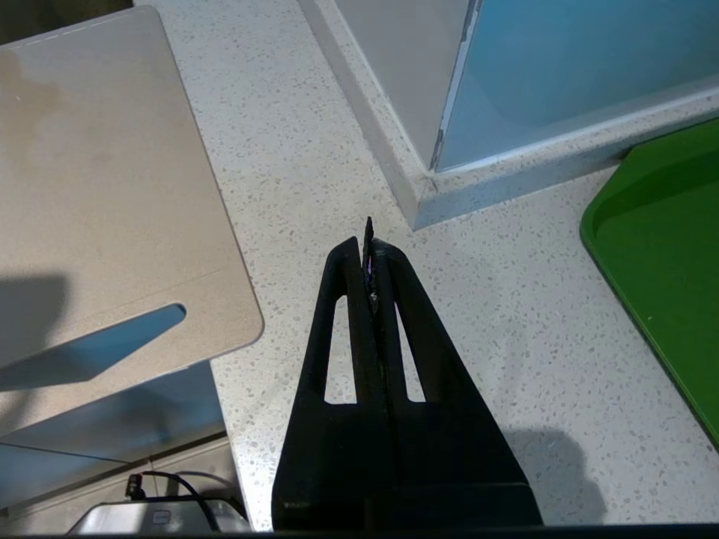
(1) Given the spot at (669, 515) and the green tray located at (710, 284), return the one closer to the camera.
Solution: The spot at (669, 515) sits closer.
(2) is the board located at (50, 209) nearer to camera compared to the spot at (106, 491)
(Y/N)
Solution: Y
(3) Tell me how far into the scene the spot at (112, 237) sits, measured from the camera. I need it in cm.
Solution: Depth: 35.4cm.
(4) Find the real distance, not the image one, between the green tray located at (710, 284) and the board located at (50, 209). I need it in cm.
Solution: About 49.9cm apart.
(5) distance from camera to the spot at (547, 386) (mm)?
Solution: Somewhere near 327mm.
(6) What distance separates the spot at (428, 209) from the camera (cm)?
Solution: Roughly 35.9cm from the viewpoint.
